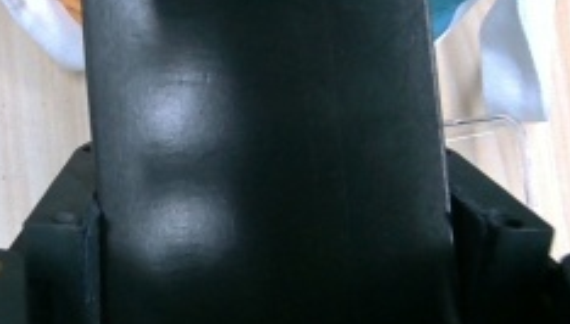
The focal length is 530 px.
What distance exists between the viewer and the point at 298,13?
0.072 meters

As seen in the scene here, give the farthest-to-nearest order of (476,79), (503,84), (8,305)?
(476,79) → (503,84) → (8,305)

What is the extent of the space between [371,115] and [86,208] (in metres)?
0.041

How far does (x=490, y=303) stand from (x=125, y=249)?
50 millimetres

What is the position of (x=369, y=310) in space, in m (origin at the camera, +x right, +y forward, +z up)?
(0.011, 0.074, -0.020)

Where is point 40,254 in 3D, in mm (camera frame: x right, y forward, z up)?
(-32, 67, -12)

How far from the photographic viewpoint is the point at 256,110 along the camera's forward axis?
0.234 feet

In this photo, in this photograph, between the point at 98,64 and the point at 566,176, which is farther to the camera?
the point at 566,176

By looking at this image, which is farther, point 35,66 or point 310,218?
point 35,66

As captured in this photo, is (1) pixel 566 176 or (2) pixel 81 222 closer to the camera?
(2) pixel 81 222

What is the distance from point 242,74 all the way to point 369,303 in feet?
0.115

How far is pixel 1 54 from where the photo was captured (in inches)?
9.47

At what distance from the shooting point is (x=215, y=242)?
0.071m

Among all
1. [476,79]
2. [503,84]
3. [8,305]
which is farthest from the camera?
[476,79]

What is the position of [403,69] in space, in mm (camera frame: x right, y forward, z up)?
(16, 74, 13)

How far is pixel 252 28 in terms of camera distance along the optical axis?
7.1 centimetres

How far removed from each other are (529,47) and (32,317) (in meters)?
0.207

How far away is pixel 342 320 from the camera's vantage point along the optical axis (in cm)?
7.3

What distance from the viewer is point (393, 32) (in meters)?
0.074

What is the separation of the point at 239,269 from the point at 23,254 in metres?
0.029

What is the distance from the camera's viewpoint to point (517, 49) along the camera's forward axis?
219 millimetres

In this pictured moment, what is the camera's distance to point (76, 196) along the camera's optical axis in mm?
75
